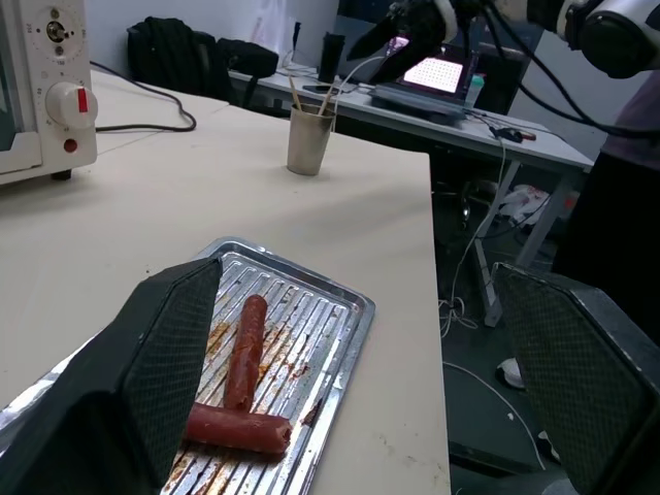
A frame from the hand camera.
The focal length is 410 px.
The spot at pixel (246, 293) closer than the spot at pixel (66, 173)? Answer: yes
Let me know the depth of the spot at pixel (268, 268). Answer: ~325 mm
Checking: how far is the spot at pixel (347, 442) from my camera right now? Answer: ~206 mm
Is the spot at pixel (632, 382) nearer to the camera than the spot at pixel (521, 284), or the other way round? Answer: the spot at pixel (632, 382)
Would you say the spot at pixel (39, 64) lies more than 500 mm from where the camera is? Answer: no
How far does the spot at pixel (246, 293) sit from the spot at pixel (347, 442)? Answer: ~129 mm
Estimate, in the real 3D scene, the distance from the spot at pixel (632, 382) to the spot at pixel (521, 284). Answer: ~31 mm
